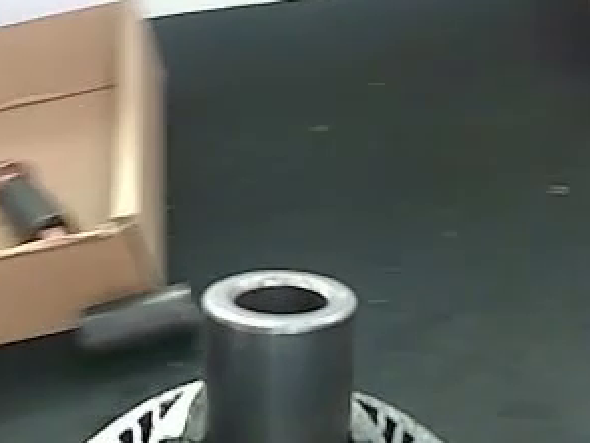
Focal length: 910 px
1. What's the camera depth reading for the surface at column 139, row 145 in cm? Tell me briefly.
I'd say 32.6cm.
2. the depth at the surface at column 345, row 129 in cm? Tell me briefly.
37.5cm from the camera.
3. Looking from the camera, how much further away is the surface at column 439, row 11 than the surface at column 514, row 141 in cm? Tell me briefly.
Approximately 9.2cm.
